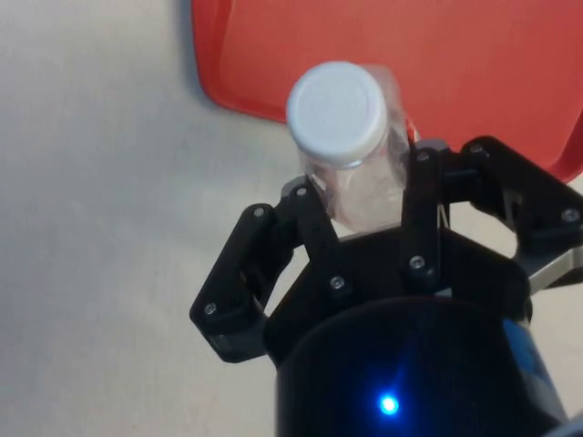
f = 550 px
Q1. How far away does the surface at [460, 103] sit from the point where this was shot (cm)? No need to be exact.
A1. 46 cm

Q2. For this image, determine the depth of the surface at [226, 387]. (in cm) No need to be exact.
A2. 53 cm

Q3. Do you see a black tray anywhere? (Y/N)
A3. N

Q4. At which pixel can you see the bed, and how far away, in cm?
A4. I'd need a view that shows the bed, and this one doesn't.

